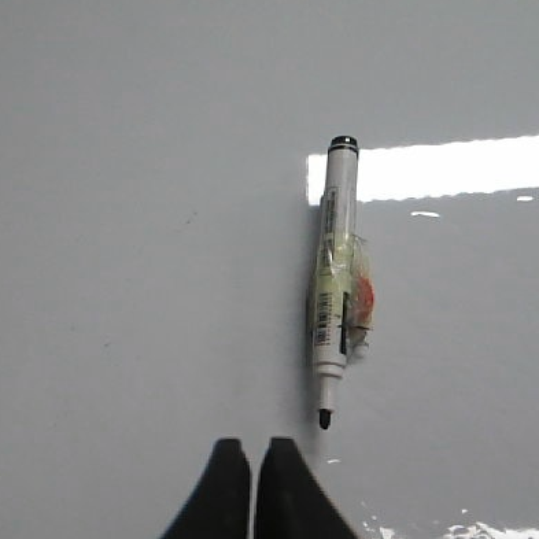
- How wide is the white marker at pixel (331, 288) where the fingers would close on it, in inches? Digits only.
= 0.6
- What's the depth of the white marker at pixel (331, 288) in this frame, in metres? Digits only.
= 0.292
